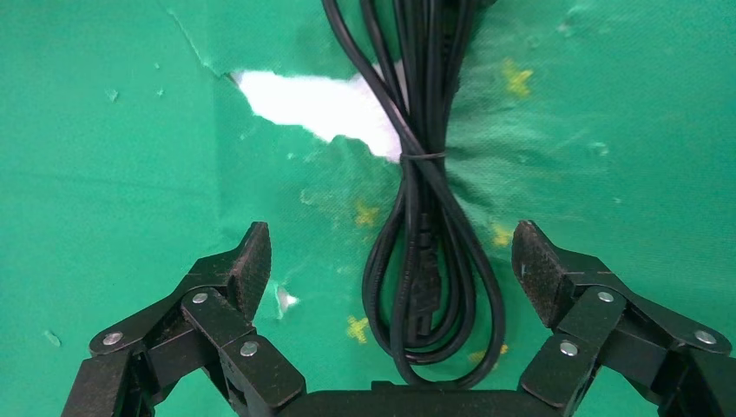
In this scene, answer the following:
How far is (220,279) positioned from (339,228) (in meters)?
0.055

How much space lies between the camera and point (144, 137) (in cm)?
16.8

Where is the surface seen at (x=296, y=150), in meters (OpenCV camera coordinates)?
(-0.030, -0.025, 0.154)

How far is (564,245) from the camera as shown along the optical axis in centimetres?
13.8

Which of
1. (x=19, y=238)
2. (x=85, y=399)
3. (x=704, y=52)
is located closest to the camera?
(x=85, y=399)

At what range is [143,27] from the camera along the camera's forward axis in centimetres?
15.8

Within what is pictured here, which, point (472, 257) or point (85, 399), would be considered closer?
point (85, 399)

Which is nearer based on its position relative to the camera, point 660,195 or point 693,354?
point 693,354

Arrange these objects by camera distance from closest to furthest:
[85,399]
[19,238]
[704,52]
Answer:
[85,399] → [704,52] → [19,238]

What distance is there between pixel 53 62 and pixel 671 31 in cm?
24.6

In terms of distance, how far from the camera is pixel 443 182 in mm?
134

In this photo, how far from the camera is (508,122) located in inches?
5.29

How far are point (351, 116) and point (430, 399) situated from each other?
0.106 m

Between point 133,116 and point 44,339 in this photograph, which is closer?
point 133,116

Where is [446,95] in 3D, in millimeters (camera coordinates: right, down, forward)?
(27, -41, 132)

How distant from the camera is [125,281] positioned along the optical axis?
0.615 ft

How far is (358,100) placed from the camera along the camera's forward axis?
144 mm

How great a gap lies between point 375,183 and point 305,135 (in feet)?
0.112

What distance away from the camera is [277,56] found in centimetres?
14.8

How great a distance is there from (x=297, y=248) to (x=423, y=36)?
96 millimetres

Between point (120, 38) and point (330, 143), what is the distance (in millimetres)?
104

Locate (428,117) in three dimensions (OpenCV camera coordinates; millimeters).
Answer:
(21, -33, 131)

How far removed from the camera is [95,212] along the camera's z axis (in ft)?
0.601
